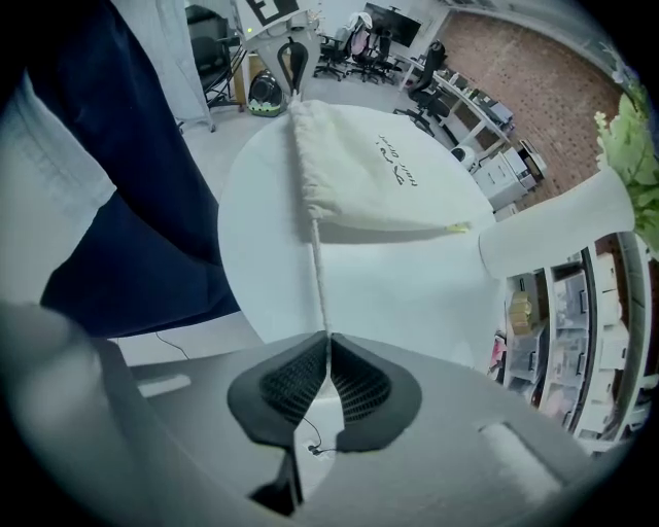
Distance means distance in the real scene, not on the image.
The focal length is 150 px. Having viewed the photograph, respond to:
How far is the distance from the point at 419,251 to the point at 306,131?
20.3cm

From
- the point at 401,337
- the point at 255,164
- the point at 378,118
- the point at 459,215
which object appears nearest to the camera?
the point at 401,337

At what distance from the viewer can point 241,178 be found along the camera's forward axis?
0.501 feet

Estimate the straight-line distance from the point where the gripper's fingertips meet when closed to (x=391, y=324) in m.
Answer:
0.08

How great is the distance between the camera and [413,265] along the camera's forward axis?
160 mm

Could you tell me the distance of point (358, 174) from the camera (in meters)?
0.16

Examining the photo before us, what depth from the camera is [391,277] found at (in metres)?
0.15

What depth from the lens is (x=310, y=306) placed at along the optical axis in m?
0.14

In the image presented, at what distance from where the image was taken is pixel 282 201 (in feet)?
0.50

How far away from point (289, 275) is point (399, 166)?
0.652 feet

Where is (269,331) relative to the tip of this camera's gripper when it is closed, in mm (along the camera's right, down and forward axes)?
(-42, 9, 10)

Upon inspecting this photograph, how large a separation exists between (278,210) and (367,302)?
0.12 m

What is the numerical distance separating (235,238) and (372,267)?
0.445ft

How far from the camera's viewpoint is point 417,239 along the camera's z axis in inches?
6.75

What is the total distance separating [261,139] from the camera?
174mm

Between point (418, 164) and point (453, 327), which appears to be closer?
point (453, 327)

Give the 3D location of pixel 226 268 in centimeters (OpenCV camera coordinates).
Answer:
(-9.2, 1.0, 12.4)

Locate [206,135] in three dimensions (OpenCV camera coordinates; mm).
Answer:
(-1074, -1071, 941)

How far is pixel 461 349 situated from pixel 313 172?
10.79 inches

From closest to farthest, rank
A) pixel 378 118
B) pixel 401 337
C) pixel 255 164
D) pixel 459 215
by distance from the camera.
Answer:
pixel 401 337, pixel 255 164, pixel 459 215, pixel 378 118

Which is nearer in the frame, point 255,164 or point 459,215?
point 255,164

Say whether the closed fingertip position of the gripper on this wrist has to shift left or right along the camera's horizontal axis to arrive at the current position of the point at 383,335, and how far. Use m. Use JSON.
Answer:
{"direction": "right", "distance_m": 0.060}

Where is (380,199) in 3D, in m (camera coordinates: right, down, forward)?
(0.056, -0.062, 0.156)

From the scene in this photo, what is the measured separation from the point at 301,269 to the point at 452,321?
0.614 feet

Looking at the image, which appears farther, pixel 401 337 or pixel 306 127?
pixel 306 127

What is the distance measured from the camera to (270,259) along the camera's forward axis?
13.3cm

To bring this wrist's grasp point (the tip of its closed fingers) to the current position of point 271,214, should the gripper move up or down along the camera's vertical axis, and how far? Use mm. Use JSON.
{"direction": "up", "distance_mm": 95}
